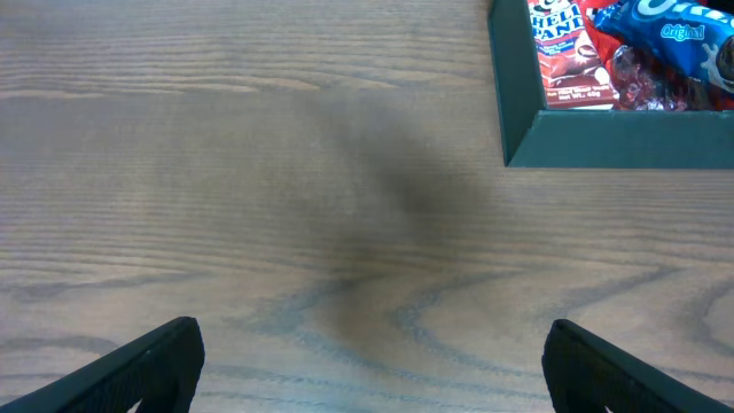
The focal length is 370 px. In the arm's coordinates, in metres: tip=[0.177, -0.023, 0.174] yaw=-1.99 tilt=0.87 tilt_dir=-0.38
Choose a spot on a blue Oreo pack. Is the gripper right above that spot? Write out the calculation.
Blue Oreo pack: pixel (677, 29)
Where the gripper would land: (377, 359)
Offset right in the picture ≈ 0.223 m
Offset up in the picture ≈ 0.226 m
Picture right, in the arm's axes = (cos(yaw), sin(yaw)) = (cos(-1.99), sin(-1.99)) = (-0.407, -0.913)
Picture up, in the arm's axes = (-sin(yaw), cos(yaw)) = (0.913, -0.407)
Move = offset right × picture right + offset up × picture up = 0.223 × (-0.407, -0.913) + 0.226 × (0.913, -0.407) = (0.116, -0.296) m
Goal = tip + move = (0.177, -0.023) + (0.116, -0.296) = (0.293, -0.319) m
Distance to move = √(0.116² + (-0.296)²) = 0.318 m
Lined up (within 0.02 m)? 0.318 ≥ 0.02, so no
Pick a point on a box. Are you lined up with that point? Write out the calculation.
Box: pixel (554, 138)
Where the gripper would land: (377, 359)
Offset right in the picture ≈ 0.131 m
Offset up in the picture ≈ 0.151 m
Picture right, in the arm's axes = (cos(yaw), sin(yaw)) = (cos(-1.99), sin(-1.99)) = (-0.407, -0.913)
Picture up, in the arm's axes = (-sin(yaw), cos(yaw)) = (0.913, -0.407)
Move = offset right × picture right + offset up × picture up = 0.131 × (-0.407, -0.913) + 0.151 × (0.913, -0.407) = (0.085, -0.181) m
Goal = tip + move = (0.177, -0.023) + (0.085, -0.181) = (0.262, -0.204) m
Distance to move = √(0.085² + (-0.181)²) = 0.200 m
Lined up (within 0.02 m)? 0.200 ≥ 0.02, so no
